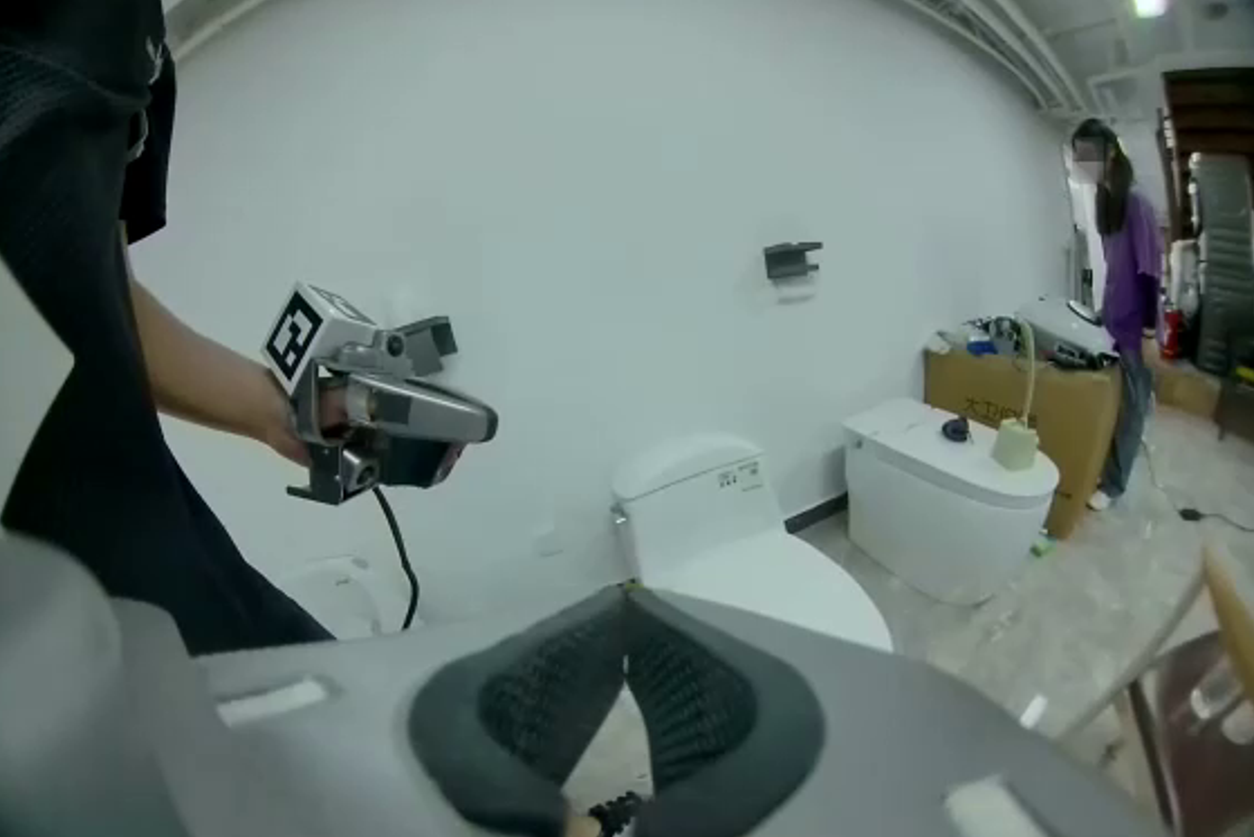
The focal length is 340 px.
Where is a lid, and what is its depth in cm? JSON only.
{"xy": [678, 458], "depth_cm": 78.1}
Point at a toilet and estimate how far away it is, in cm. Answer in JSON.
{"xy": [698, 512], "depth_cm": 79.1}
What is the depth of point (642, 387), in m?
1.013
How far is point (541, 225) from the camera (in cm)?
83.4
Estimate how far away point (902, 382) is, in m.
1.288
